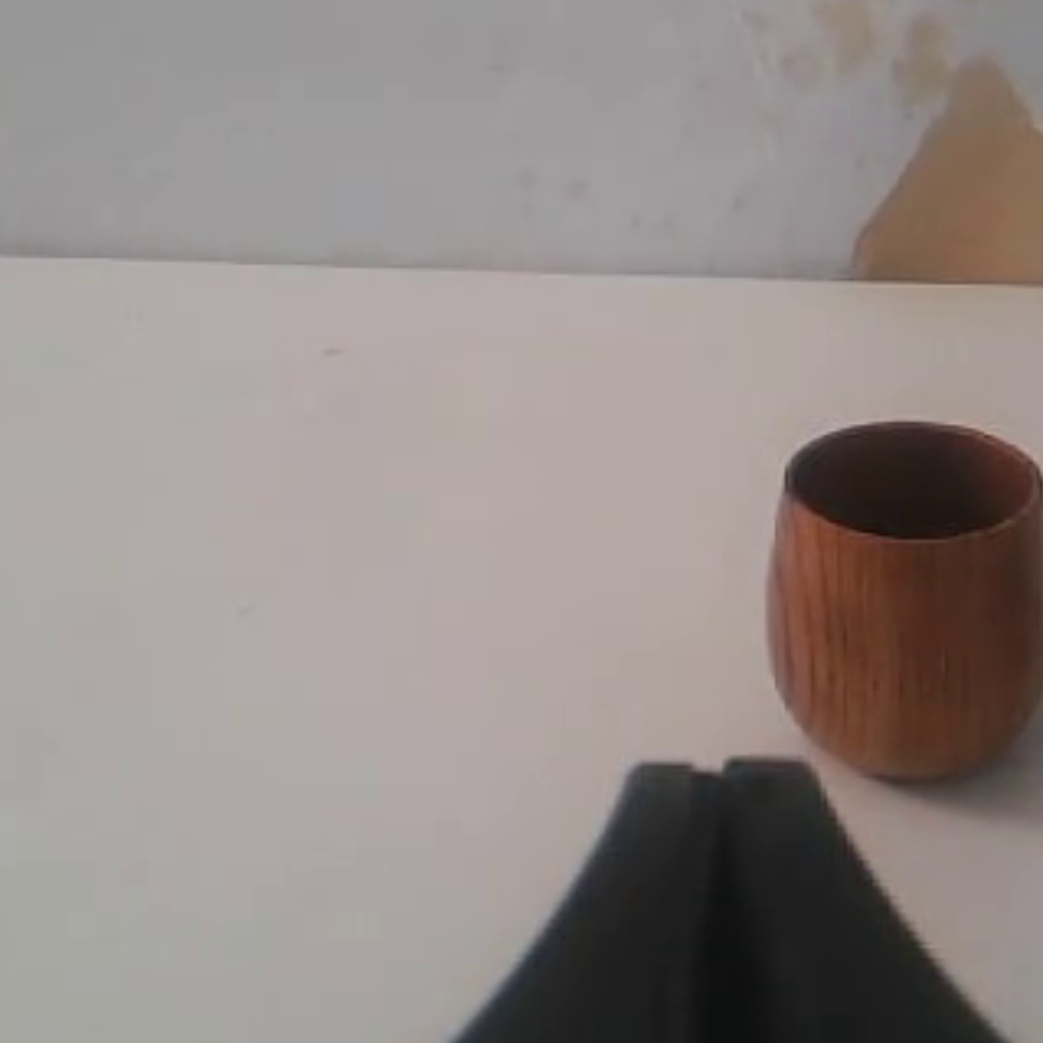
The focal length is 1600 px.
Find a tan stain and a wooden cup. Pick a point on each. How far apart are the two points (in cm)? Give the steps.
Tan stain: pixel (992, 201), depth ≈ 71.2 cm
Wooden cup: pixel (910, 567), depth ≈ 37.6 cm
Offset in the image plane ≈ 15.5 cm
Depth offset = 71.2 - 37.6 = 33.6 cm
Distance = √(offset in the image plane² + depth offset²) = √(15.5² + 33.6²) = 37.0 cm
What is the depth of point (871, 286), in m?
0.736
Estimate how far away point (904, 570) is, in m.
0.376
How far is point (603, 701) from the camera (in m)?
0.454
